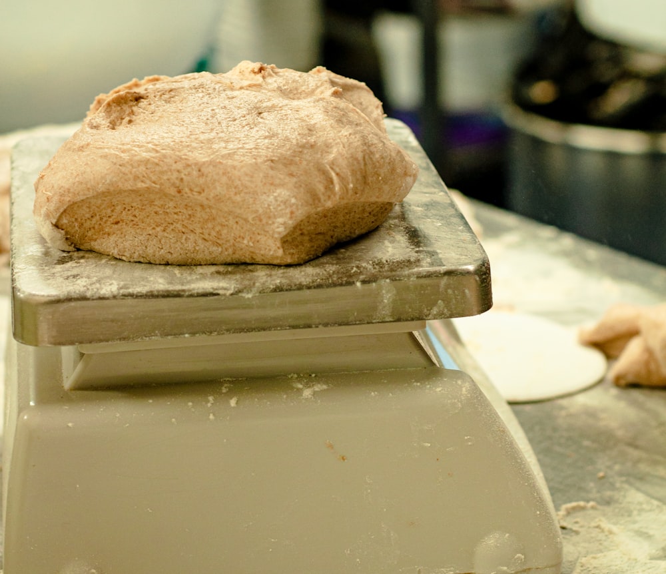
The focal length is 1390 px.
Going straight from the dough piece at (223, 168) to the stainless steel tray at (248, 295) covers 65 mm.
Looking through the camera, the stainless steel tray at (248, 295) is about 681 mm away.
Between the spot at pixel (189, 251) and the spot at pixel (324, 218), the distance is 71 mm.
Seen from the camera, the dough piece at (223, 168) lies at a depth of 691 mm.
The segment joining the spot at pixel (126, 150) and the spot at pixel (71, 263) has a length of 65 mm.
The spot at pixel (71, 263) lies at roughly 712 mm from the camera.
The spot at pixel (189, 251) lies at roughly 711 mm from the camera.
